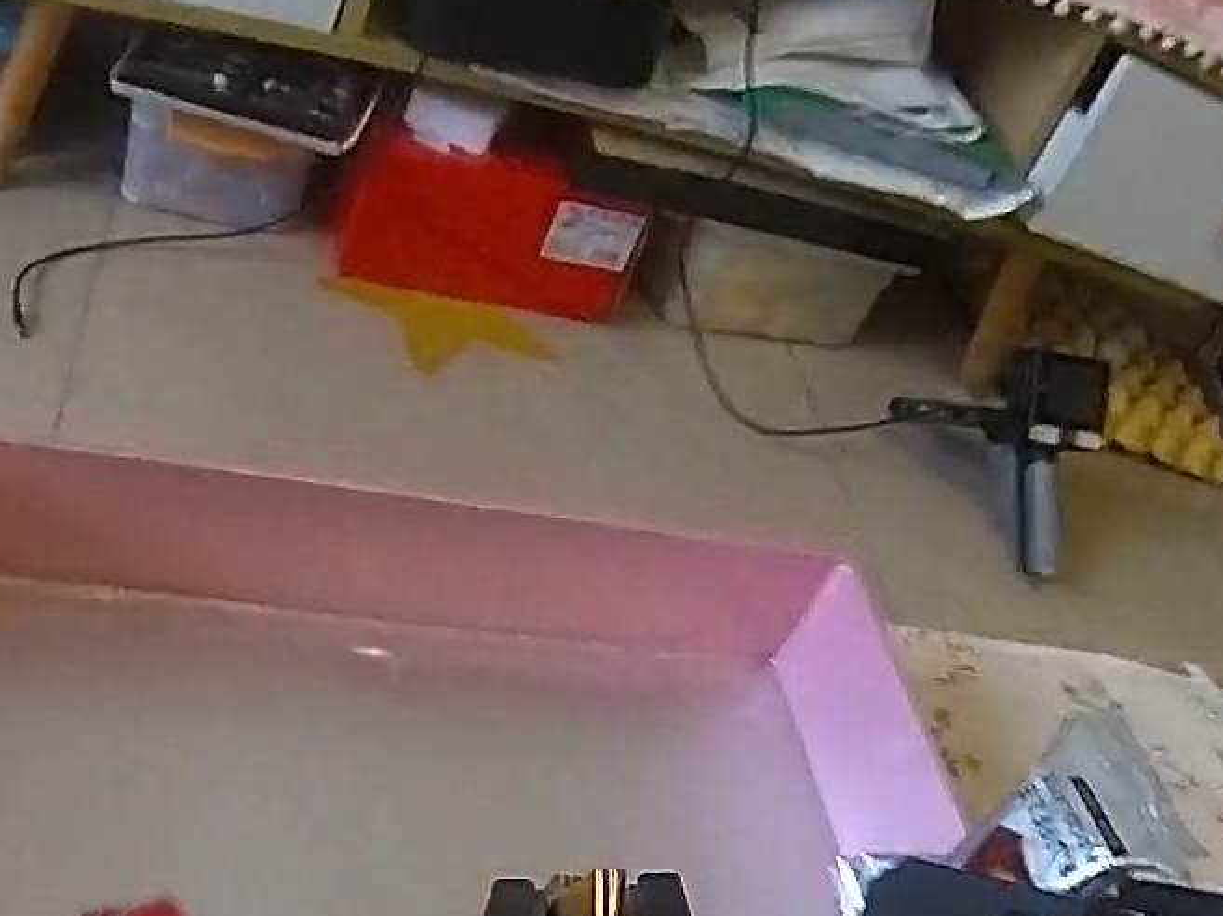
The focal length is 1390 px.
In this picture, how far from the camera is the pink box at pixel column 311, row 715? Answer in a sentence. Answer: It's roughly 337 mm from the lens.
Longest side of the red box at pixel column 497, row 228 — how long? Tell me briefly. Answer: Approximately 232 mm.
What's the depth of the red box at pixel column 497, row 228 in this frame? Answer in a sentence. Answer: The depth is 1032 mm.
Please give distance of the red box at pixel column 497, row 228 from the pink box at pixel column 311, row 715. Answer in a sentence. Answer: The distance is about 757 mm.
